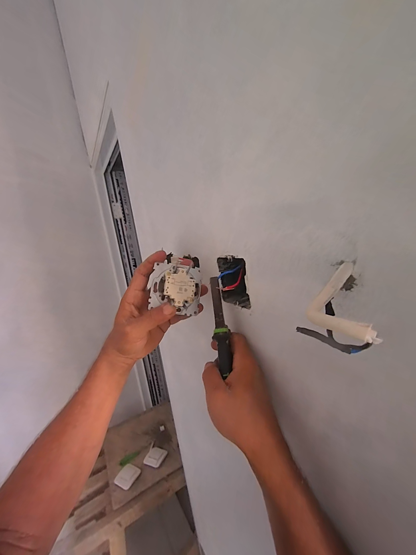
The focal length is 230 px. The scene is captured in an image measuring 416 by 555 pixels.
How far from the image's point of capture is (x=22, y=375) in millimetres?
1178

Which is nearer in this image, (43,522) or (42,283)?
(43,522)

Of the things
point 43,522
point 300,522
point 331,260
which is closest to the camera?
point 331,260

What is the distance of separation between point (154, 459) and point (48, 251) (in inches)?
43.19

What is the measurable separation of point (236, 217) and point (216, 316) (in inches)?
4.82

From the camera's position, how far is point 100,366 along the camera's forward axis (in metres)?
0.307

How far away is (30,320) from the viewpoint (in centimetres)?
116.5

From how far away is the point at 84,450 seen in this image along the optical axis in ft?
0.944

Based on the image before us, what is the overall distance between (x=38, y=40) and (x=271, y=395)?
1546 millimetres

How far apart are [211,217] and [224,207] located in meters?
0.034

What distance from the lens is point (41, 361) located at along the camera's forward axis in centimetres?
121.0

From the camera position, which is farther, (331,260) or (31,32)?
(31,32)

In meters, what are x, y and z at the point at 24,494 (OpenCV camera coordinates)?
(-0.204, 0.241, 0.255)

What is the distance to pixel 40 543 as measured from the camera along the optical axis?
0.829 feet

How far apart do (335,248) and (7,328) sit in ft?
4.852

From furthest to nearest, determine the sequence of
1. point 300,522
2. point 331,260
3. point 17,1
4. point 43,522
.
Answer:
point 17,1
point 43,522
point 300,522
point 331,260

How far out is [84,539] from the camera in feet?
2.513

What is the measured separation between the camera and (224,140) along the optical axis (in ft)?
0.870

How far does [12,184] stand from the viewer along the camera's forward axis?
1.045 metres

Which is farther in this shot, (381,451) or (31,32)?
(31,32)

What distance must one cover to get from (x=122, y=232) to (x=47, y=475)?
112.0 centimetres

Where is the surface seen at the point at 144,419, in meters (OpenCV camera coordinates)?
(-0.329, 0.736, 1.191)

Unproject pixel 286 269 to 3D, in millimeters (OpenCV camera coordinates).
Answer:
(77, -8, 224)
